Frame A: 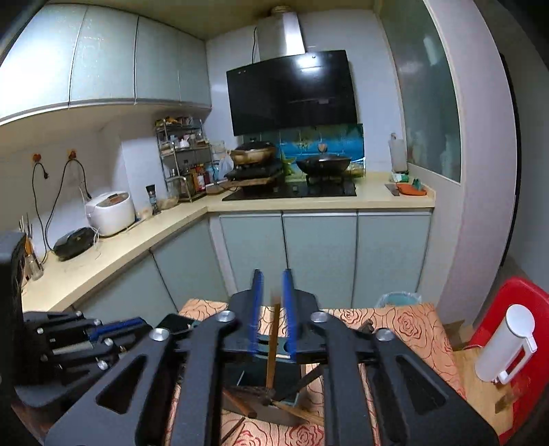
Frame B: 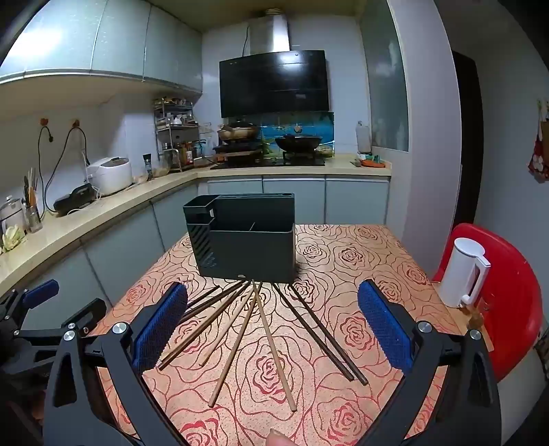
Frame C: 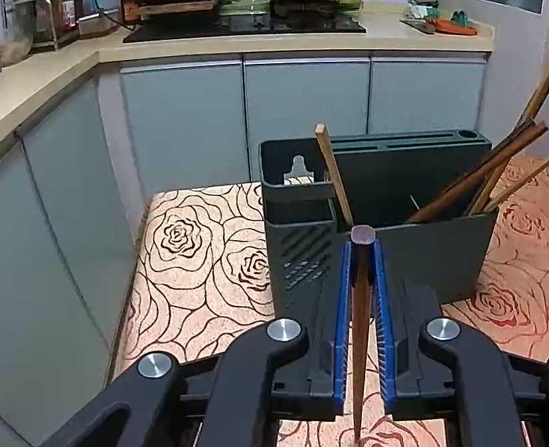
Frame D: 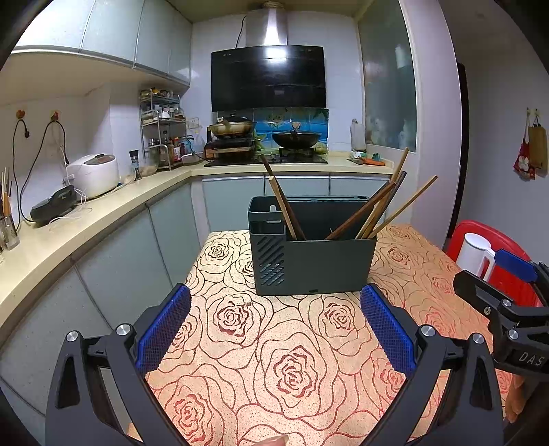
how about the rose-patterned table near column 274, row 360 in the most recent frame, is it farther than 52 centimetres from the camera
no
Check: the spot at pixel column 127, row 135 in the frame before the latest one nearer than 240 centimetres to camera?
yes
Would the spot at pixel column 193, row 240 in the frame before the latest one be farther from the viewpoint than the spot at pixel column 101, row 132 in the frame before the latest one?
no
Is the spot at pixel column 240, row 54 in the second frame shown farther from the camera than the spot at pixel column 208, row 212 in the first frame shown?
yes
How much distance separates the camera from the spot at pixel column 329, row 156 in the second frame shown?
approx. 158.4 centimetres
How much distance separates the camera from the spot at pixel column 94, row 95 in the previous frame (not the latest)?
approx. 107.6 centimetres
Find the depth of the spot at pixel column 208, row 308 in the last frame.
approx. 34.1 centimetres
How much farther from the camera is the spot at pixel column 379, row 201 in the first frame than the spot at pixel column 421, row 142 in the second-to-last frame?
52.3 centimetres
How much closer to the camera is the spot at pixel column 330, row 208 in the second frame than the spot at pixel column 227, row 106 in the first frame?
22.2 centimetres
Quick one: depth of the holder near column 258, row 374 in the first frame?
approx. 21.8 centimetres
